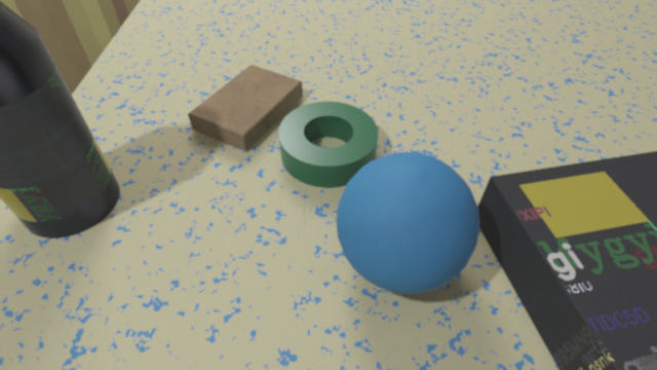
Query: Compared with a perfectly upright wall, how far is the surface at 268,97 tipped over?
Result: 90°
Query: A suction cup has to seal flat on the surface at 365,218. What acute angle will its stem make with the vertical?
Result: 50°
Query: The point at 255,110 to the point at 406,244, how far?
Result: 163 mm
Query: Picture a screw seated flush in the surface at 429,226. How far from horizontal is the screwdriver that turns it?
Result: 51°
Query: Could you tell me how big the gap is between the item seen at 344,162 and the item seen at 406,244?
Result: 28 mm
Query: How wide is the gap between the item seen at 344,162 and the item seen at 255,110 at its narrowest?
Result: 16 mm
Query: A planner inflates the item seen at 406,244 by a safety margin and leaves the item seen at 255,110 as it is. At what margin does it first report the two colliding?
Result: 92 mm
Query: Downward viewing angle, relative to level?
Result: 47°
